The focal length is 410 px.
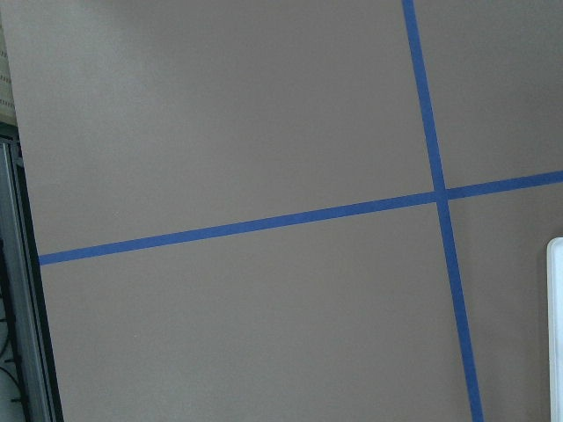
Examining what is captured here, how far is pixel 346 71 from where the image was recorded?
380 mm

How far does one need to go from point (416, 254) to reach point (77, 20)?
401 mm

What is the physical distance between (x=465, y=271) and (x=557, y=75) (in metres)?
0.192

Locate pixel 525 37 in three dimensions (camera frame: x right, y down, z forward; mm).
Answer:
(217, -157, 363)

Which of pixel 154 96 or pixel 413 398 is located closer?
pixel 413 398

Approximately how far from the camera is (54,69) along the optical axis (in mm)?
410

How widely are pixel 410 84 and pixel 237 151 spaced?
17.0 centimetres

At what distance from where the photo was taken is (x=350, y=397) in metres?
0.381

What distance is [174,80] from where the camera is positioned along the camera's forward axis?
39.7 cm

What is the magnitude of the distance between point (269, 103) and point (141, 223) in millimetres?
171

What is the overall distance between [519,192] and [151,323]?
1.193ft

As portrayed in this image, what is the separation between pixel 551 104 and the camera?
36.1 centimetres

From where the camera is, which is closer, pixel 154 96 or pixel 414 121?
pixel 414 121

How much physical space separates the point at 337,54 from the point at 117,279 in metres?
0.302

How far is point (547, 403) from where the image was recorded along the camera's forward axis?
1.188 feet

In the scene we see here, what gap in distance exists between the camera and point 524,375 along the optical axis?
0.364 metres

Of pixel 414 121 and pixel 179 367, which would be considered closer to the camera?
pixel 414 121

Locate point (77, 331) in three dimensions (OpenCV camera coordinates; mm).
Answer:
(-204, 119, 409)

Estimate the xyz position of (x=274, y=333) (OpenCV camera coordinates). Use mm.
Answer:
(-7, 114, 388)

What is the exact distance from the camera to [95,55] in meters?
0.405

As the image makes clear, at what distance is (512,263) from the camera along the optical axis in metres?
0.365
